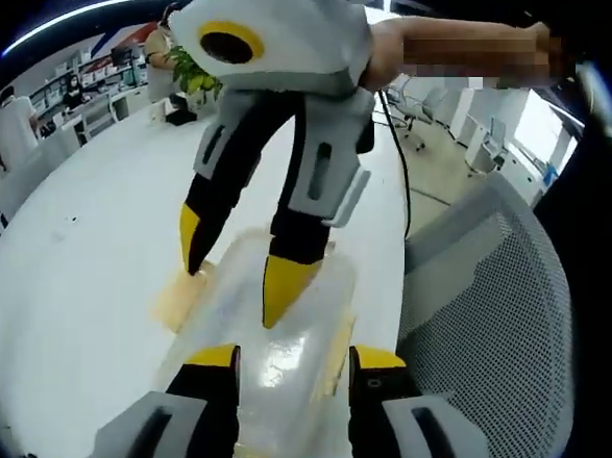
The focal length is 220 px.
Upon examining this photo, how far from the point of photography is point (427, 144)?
3.022m

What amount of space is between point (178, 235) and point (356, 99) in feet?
0.891

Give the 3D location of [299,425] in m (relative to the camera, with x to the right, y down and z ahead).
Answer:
(-0.003, 0.169, 0.135)

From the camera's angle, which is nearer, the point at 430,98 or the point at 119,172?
the point at 119,172

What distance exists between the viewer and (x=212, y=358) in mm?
78

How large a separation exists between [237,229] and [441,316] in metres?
0.279

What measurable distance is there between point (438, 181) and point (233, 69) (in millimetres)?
2658

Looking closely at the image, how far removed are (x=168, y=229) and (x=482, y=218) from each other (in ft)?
1.332

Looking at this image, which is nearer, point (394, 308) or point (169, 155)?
point (394, 308)

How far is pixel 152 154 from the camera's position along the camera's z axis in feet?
1.378

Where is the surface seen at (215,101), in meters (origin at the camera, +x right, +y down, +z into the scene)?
(-0.285, -0.419, 0.585)

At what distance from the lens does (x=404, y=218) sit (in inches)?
13.47

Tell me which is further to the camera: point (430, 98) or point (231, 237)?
point (430, 98)

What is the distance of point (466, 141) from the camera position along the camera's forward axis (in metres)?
3.318

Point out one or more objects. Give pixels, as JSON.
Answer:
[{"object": "white table", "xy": [80, 258]}, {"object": "grey mesh chair", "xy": [497, 300]}]

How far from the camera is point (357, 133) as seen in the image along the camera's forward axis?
88 mm

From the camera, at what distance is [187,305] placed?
138 millimetres

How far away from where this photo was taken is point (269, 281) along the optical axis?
0.108m
